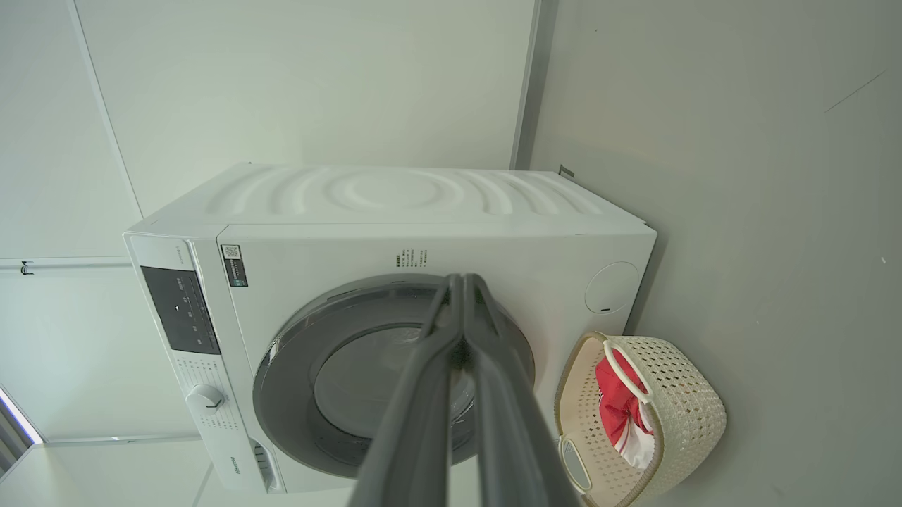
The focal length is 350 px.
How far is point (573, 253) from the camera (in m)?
0.581
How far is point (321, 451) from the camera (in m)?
0.643
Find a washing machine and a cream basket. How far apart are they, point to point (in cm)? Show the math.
Washing machine: pixel (292, 261), depth ≈ 49.4 cm
Cream basket: pixel (687, 412), depth ≈ 49.5 cm
Offset in the image plane ≈ 61.7 cm
Depth offset = 49.5 − 49.4 = 0.1 cm
Straight-line distance = √(offset in the image plane² + depth offset²) = √(61.7² + 0.1²) = 61.7 cm
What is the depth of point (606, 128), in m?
0.796
